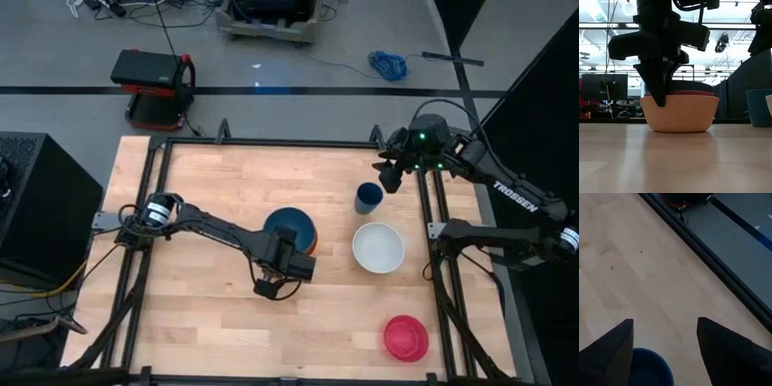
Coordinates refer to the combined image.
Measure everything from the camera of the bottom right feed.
distance camera the point at 635,275
Answer in cm.
Answer: 37.7 centimetres
So how far away from us is the point at 689,291 in this picture? Answer in cm.
Answer: 37.2 centimetres
The point at 735,206 — depth? Answer in cm.
Answer: 174.9 centimetres
What's the z-distance of the point at 754,324 from the camera? Answer in cm.
Answer: 35.4 centimetres
Find the distance between the point at 735,206 and the point at 626,312. Answer in cm.
Answer: 169.3 centimetres
How far into the scene is the point at 602,290, counting from the camera? Answer in cm.
Answer: 35.6 centimetres
